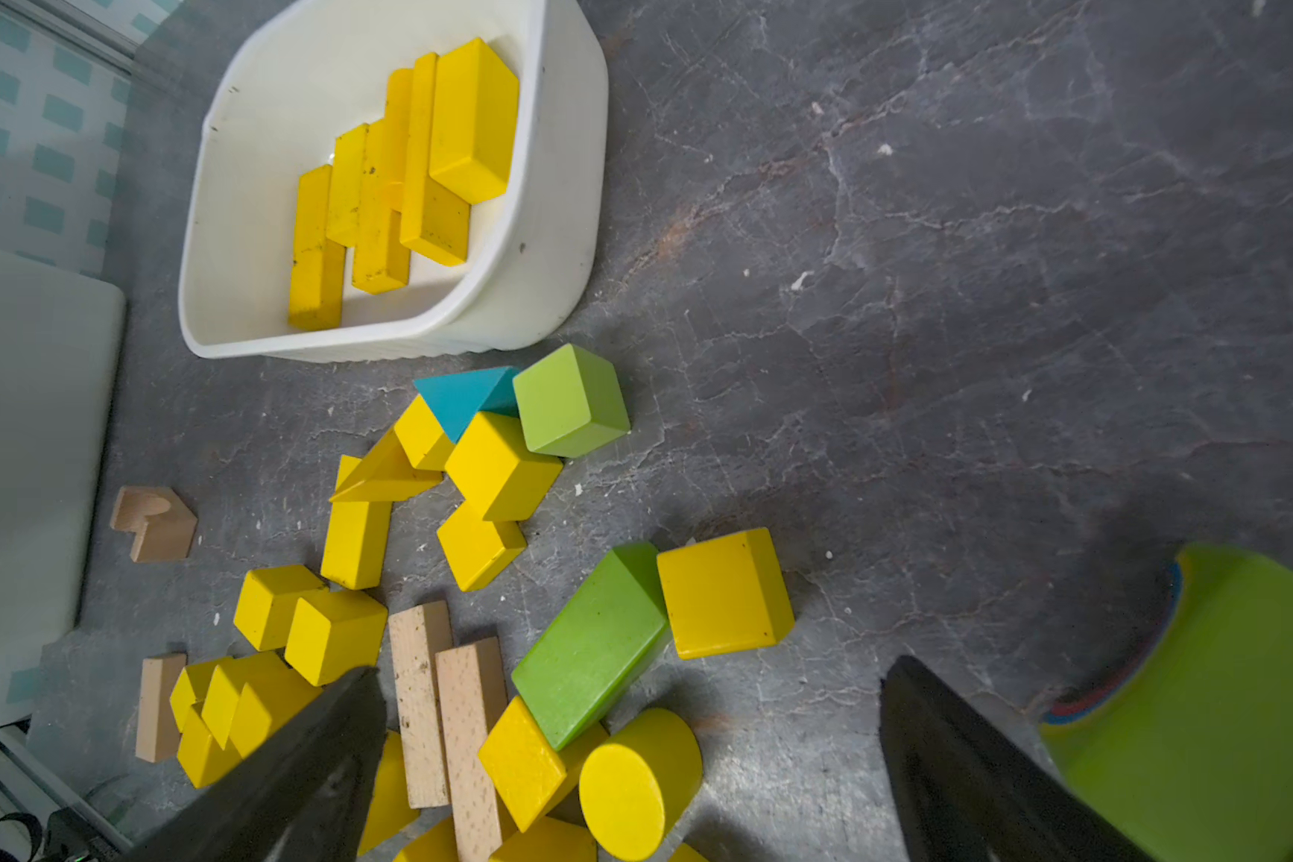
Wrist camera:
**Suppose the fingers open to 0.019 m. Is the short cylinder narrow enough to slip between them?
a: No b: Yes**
a: No

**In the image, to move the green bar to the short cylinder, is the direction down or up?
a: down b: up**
a: down

